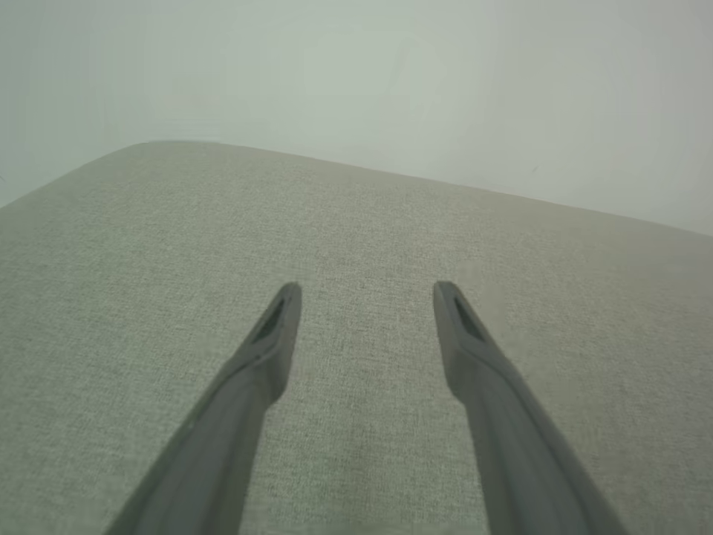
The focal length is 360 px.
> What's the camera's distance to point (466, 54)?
54.7 centimetres
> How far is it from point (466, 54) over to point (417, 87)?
8.3 centimetres
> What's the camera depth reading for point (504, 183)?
64.4 centimetres
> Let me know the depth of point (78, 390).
17.5 centimetres
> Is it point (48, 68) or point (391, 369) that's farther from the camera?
Point (48, 68)
